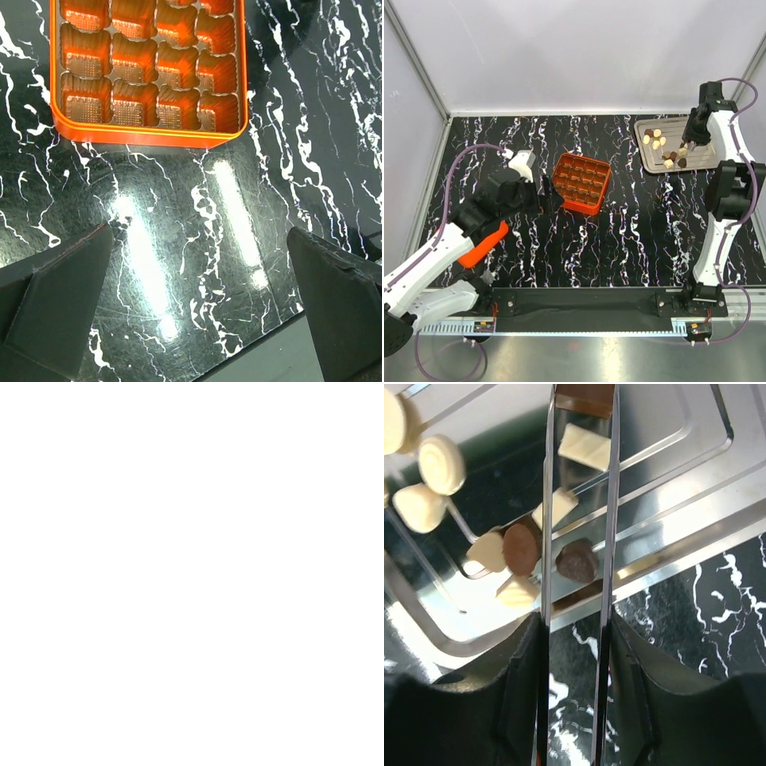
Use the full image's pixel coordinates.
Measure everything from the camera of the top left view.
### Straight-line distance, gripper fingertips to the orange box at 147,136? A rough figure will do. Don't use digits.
seventeen centimetres

